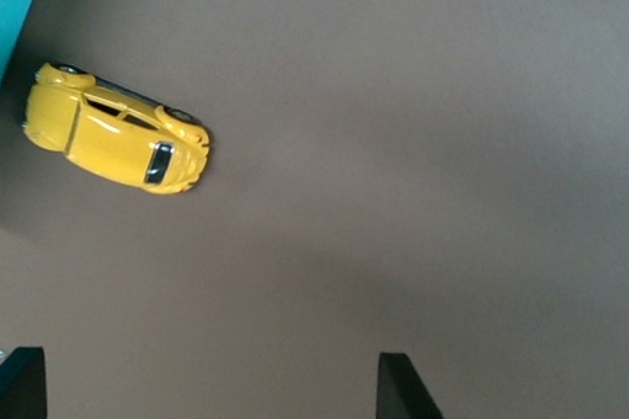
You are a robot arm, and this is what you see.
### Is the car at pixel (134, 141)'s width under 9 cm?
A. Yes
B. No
A

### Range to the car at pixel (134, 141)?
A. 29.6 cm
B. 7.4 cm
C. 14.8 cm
A

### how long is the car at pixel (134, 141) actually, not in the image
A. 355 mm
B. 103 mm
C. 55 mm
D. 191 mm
B

